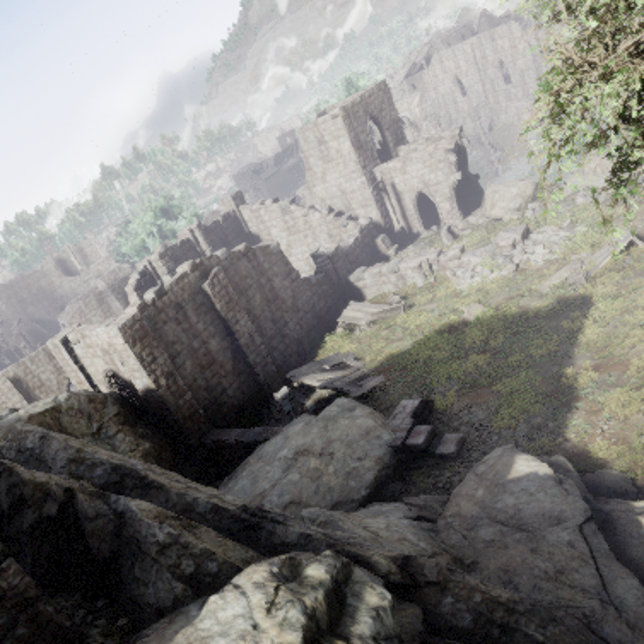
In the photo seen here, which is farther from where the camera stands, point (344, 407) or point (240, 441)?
point (240, 441)

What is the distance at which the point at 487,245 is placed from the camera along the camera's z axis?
102 feet

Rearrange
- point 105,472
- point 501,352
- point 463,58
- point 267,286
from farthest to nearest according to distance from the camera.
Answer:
1. point 463,58
2. point 267,286
3. point 501,352
4. point 105,472

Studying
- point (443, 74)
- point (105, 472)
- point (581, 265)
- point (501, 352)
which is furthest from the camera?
point (443, 74)

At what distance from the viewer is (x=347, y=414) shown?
59.5 feet

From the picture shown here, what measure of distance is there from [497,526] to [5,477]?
30.1 feet

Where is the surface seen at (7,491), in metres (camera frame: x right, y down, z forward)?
(-4.98, 2.67, 7.90)

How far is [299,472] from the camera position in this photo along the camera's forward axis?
16.6m

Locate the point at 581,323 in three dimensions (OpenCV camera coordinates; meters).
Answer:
(8.55, 0.21, 19.50)

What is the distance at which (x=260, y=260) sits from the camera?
91.8ft

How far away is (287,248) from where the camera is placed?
4011 centimetres

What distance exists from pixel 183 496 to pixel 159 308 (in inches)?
548

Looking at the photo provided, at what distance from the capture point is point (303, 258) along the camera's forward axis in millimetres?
39944

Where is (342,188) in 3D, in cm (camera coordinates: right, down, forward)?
(124, -931, 4138)

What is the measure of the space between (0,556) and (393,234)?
126ft

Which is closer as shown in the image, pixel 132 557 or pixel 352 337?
pixel 132 557

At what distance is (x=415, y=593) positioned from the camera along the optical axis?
745 centimetres

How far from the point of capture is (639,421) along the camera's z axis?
14.3m

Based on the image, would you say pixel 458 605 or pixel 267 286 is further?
pixel 267 286

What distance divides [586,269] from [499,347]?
4.91 metres

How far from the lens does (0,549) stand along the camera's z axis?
5403 mm

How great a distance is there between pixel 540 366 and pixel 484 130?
191ft

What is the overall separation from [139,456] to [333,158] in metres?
28.3
